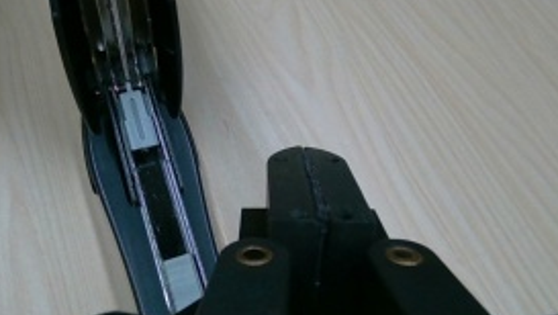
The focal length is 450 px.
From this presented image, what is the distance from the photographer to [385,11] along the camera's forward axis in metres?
0.319

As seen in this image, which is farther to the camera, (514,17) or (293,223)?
(514,17)

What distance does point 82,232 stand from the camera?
20.9 centimetres

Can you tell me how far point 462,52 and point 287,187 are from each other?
0.272m

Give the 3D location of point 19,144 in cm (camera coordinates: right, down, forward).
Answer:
(-13.2, -0.7, 22.0)

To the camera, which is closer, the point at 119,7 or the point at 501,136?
the point at 119,7

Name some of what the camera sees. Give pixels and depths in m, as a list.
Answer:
- open stapler (137, 148): 0.189 m

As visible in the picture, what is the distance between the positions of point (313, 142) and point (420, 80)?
9.3cm

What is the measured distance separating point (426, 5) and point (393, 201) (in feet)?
0.540

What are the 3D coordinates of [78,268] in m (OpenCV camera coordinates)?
(-0.092, 0.051, 0.201)

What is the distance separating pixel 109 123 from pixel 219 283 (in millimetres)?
153

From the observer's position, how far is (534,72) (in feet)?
1.061

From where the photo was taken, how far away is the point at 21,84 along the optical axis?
0.235 m

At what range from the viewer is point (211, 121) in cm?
25.0

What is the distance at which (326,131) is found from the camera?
10.38 inches

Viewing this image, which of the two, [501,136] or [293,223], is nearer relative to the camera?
[293,223]

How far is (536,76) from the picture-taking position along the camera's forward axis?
322mm

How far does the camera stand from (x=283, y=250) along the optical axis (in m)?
0.072
